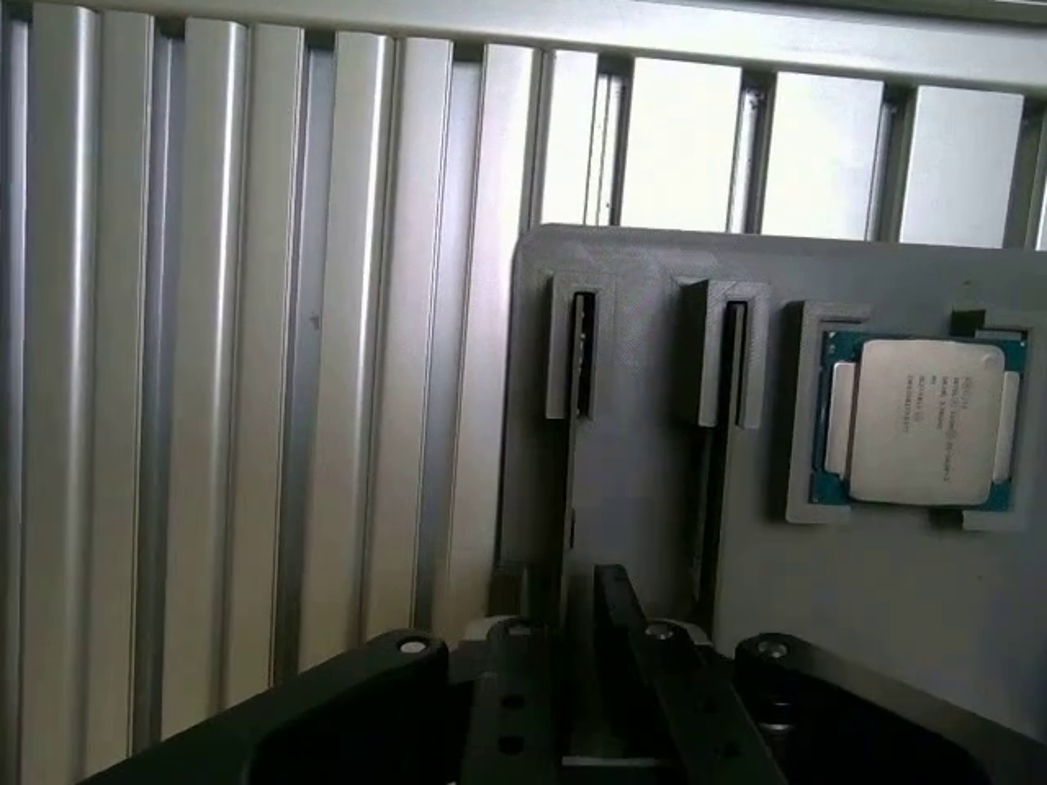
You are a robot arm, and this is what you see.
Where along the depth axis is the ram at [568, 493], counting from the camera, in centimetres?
15.8cm.
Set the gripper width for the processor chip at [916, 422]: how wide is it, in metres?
0.038m.
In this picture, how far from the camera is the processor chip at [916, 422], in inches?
6.4in.
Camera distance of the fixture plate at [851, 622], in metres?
0.181m.
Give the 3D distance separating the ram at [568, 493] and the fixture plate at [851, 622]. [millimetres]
94mm.
